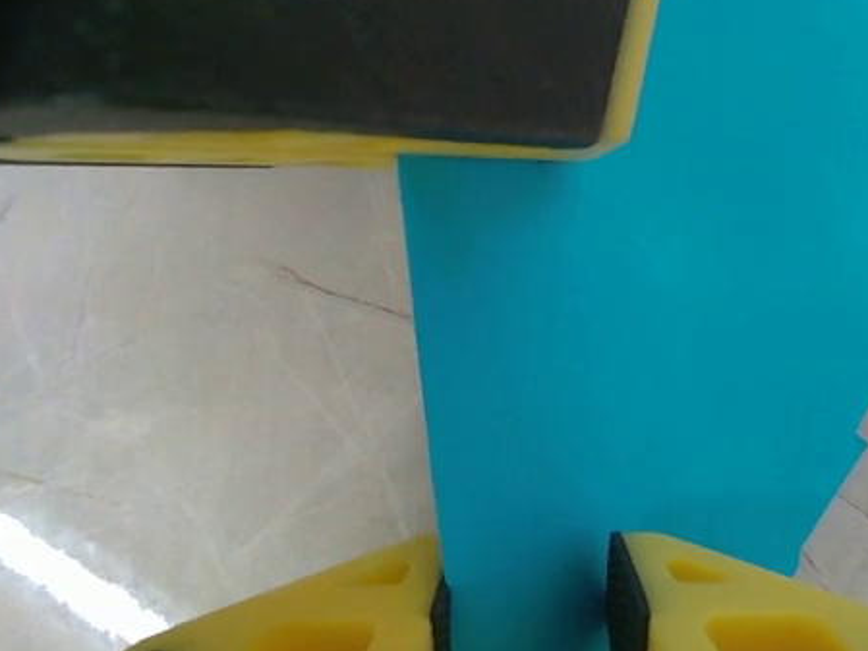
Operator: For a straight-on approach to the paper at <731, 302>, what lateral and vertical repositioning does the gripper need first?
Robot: Move 2.8 centimetres to the right and 2.0 centimetres up to align with the paper at <731, 302>.
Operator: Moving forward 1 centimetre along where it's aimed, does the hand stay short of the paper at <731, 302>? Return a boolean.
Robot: True
